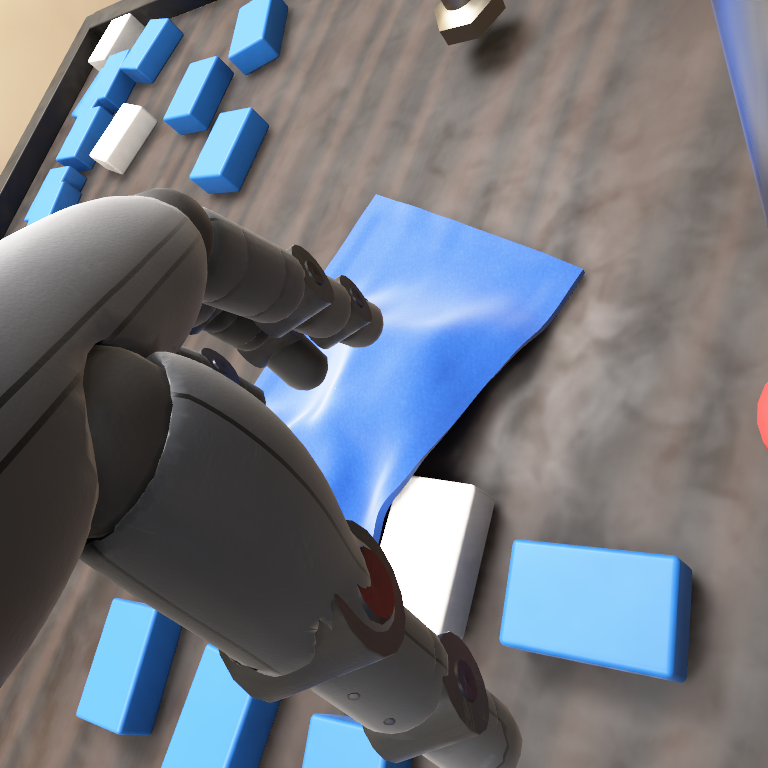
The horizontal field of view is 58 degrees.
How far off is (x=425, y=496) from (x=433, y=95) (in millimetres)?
343

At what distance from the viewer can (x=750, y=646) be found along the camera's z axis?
0.29 m

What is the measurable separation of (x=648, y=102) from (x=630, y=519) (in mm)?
264

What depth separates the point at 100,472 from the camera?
80 millimetres

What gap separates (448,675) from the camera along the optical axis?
0.409ft

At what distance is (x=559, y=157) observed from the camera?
0.46 metres

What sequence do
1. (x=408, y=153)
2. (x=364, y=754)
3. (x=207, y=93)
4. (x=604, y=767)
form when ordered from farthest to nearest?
(x=207, y=93)
(x=408, y=153)
(x=364, y=754)
(x=604, y=767)

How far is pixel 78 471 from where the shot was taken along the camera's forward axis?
0.242 ft

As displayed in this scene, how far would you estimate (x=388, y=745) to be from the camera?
0.13 m

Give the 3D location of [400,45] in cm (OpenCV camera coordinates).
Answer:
(1.4, -29.7, 61.1)

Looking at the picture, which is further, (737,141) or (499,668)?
(737,141)

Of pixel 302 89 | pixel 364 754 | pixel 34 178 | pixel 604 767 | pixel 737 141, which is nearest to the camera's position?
pixel 604 767

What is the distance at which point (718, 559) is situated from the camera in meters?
0.31

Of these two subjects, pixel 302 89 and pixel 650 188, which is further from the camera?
pixel 302 89

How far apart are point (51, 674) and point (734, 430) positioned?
0.51 metres

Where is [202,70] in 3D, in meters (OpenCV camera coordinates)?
(-0.196, -0.338, 0.750)

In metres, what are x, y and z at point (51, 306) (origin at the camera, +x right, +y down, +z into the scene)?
(-0.039, -0.009, 0.082)

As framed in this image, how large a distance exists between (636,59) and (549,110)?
61mm

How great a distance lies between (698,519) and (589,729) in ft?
0.35

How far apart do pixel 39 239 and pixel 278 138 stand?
23.99 inches

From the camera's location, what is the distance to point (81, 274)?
9.0 centimetres

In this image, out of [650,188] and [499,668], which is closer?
[499,668]

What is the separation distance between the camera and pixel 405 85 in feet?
1.92
